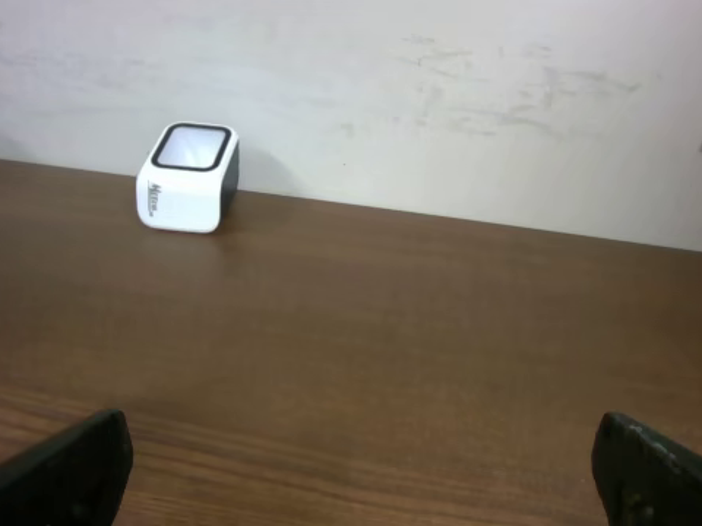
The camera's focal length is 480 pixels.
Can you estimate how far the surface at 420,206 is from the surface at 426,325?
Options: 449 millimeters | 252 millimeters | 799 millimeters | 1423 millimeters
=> 252 millimeters
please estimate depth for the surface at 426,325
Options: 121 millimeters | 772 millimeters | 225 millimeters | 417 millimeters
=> 417 millimeters
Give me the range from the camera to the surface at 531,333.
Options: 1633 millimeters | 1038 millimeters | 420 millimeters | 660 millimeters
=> 420 millimeters
